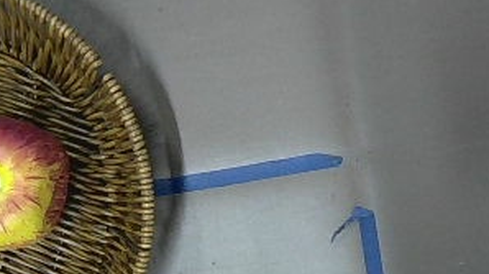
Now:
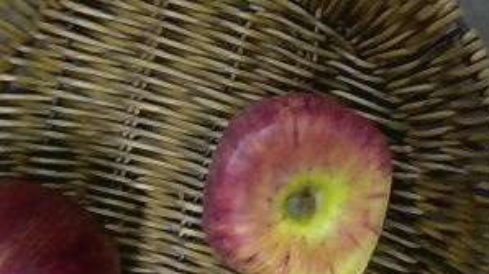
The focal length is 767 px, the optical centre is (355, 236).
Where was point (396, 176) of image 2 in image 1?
[95, 175]
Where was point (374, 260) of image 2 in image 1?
[85, 235]
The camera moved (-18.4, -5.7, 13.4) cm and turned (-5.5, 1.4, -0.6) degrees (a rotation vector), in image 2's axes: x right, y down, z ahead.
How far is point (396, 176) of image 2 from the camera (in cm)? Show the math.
Match in image 1: (95, 175)
Lens distortion: small
Without the rotation = (95, 175) rotated by (5.5, -1.4, 0.6) degrees = (72, 96)
Parallax in x = 72 − 396 = -324 px
Pixels from centre = 72 − 355 = -283 px
Depth = (focal length × move right − pixels from centre × move ahead) ÷ parallax = (767 × (-18.4) − (-283) × 13.4) ÷ (-324) = (-14112.8 − (-3792.2)) ÷ (-324) = -10320.6 ÷ (-324) = 31.9 cm
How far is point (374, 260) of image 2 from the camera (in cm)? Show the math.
Match in image 1: (85, 235)
Lens distortion: small
Without the rotation = (85, 235) rotated by (5.5, -1.4, 0.6) degrees = (63, 158)
Parallax in x = 63 − 374 = -311 px
Pixels from centre = 63 − 355 = -292 px
Depth = (focal length × move right − pixels from centre × move ahead) ÷ parallax = (767 × (-18.4) − (-292) × 13.4) ÷ (-311) = (-14112.8 − (-3912.8)) ÷ (-311) = -10200 ÷ (-311) = 32.8 cm
